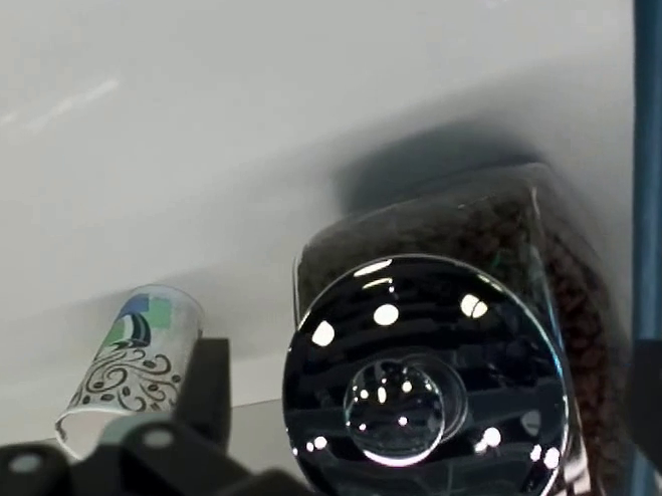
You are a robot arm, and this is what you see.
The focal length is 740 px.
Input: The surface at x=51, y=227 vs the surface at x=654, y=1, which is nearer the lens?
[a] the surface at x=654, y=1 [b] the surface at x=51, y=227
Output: a
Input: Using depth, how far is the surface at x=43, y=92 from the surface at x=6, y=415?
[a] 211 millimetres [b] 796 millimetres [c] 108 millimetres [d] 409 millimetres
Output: d
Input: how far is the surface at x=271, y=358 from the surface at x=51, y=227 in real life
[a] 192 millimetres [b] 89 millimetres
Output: a
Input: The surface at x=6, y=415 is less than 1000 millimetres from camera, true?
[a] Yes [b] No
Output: a
